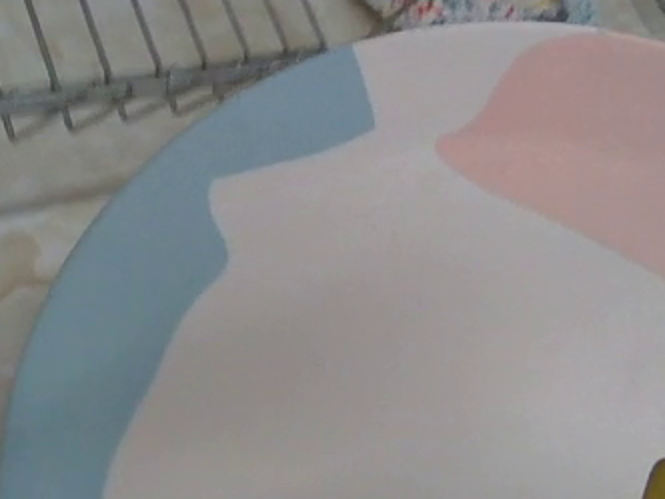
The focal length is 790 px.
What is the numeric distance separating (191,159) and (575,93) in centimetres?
9.3

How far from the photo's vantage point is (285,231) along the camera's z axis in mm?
191

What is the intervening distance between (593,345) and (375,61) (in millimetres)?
86

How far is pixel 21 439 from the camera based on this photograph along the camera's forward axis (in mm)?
168

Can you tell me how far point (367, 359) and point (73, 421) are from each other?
71 millimetres

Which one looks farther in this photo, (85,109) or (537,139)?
(85,109)

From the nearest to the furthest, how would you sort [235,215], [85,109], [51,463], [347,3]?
[51,463] < [235,215] < [85,109] < [347,3]

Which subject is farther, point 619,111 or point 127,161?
point 127,161

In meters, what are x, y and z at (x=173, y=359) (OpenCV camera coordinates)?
(-0.038, 0.026, 0.184)

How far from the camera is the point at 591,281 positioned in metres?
0.197

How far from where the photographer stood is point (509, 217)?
0.197 meters

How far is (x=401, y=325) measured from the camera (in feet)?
0.646

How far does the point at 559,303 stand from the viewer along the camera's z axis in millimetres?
197

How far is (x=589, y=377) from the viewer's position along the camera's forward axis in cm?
19.7

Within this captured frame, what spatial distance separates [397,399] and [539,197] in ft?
0.197

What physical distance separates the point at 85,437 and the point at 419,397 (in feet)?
0.263

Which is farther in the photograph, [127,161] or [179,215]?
[127,161]

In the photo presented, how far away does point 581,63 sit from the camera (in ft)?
0.620

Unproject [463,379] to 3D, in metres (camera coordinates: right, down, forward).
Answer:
(0.031, 0.031, 0.198)

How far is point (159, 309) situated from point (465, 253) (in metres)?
0.075

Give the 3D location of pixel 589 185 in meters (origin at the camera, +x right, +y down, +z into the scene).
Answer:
(0.061, -0.016, 0.197)

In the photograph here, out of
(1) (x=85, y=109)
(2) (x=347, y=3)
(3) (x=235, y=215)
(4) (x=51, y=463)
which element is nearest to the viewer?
(4) (x=51, y=463)

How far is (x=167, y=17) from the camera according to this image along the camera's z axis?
392 mm
